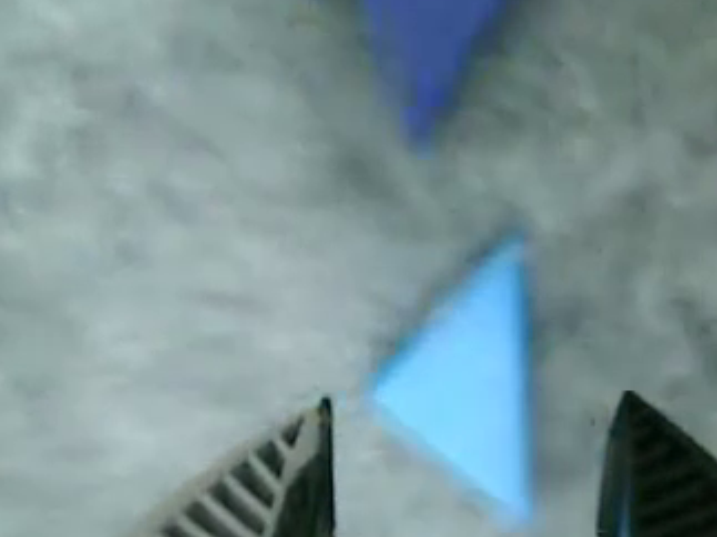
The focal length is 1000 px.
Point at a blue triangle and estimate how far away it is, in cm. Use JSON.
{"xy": [449, 389], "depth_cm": 15.0}
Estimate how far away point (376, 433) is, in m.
0.162
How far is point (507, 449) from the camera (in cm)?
15.3
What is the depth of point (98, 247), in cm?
15.2
